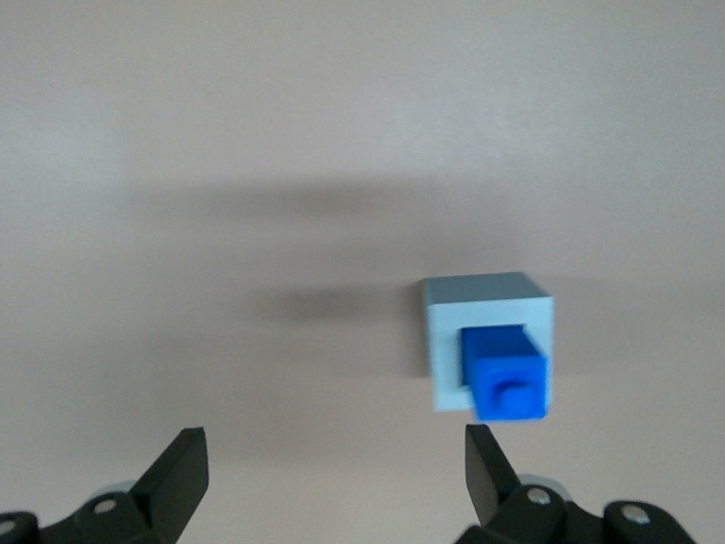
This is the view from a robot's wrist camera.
Operator: Taking depth into account, what's the distance between the spot at pixel (493, 262) and the spot at pixel (694, 445) in millimetres?
Robot: 286 mm
Operator: Find the distance between the spot at pixel (403, 223) and the camera. (Unit: millimetres)
Robot: 401 mm
Operator: Find the distance between the spot at pixel (131, 490) and the spot at pixel (403, 223). (Unit: millimetres)
Robot: 325 mm
Operator: In this picture, how far from the camera is the spot at pixel (694, 445) in millimetres?
Robot: 439 mm
Operator: What depth would a depth sensor at the camera report for the spot at pixel (378, 119) in millimetres?
Robot: 380 mm
Operator: How far back from the lens is the spot at pixel (338, 467) in millimetres?
Robot: 466 mm
Operator: The spot at pixel (493, 262) is how far from the camera in millimetres?
Robot: 406 mm
Operator: Find the depth of the spot at pixel (599, 166). (Unit: millimetres)
Robot: 380 mm
